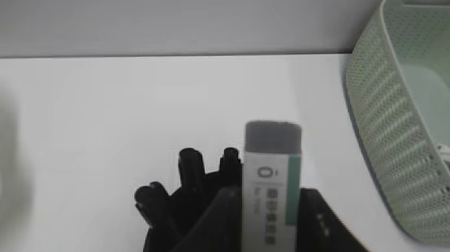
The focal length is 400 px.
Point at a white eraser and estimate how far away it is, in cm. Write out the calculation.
Position in the image: (272, 215)
Endpoints: (242, 213), (297, 215)
Span in the image = sqrt((297 - 242)^2 + (215 - 213)^2) = 55 px
Physical span ≈ 1.4 cm
Depth = focal length * physical span / span in the image = 400 * 1.4 / 55 = 10.2 cm
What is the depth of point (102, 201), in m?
0.27
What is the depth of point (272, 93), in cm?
35.6
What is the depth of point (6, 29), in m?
0.28
